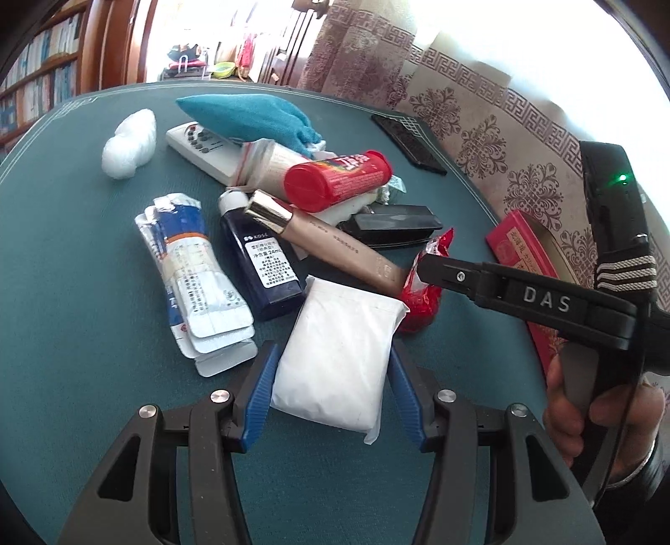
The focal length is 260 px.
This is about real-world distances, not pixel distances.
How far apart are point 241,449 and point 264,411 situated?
24mm

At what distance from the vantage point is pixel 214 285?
11.0cm

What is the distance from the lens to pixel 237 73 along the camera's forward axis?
2.602 m

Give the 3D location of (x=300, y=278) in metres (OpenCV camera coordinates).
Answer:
(-0.019, -0.001, 0.161)

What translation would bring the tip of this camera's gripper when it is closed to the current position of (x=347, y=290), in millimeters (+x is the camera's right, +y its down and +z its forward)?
(9, -30, 6)

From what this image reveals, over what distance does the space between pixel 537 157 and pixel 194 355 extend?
1.656 ft

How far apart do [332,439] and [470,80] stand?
619 mm

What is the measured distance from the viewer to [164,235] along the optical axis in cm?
11.3

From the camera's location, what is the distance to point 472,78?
35.2 centimetres

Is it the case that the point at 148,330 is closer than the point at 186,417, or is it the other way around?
the point at 186,417

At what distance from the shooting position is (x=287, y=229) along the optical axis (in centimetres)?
14.2

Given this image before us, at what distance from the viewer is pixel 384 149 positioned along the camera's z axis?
331mm

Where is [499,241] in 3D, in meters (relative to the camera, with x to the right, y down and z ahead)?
(0.208, -0.048, 0.269)

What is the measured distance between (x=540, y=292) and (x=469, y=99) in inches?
20.24

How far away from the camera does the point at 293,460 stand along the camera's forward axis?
10.1 cm

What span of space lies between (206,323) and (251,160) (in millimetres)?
114

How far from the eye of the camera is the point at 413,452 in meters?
0.121

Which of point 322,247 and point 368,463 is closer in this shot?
point 368,463

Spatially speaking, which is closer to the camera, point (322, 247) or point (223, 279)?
point (223, 279)

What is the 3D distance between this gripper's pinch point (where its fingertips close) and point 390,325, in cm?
3.3

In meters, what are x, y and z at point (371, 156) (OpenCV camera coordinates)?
(0.030, -0.093, 0.178)

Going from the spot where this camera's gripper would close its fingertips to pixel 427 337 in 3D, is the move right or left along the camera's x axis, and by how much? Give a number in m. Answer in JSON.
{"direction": "right", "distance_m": 0.069}

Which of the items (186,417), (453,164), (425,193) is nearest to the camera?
(186,417)

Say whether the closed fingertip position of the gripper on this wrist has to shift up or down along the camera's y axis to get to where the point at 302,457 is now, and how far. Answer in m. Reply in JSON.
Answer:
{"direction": "down", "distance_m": 0.050}

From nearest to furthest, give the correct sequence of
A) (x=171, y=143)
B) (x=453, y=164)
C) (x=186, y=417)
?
(x=186, y=417), (x=171, y=143), (x=453, y=164)

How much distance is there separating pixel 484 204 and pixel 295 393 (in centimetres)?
42.4

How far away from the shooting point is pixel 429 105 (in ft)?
1.479
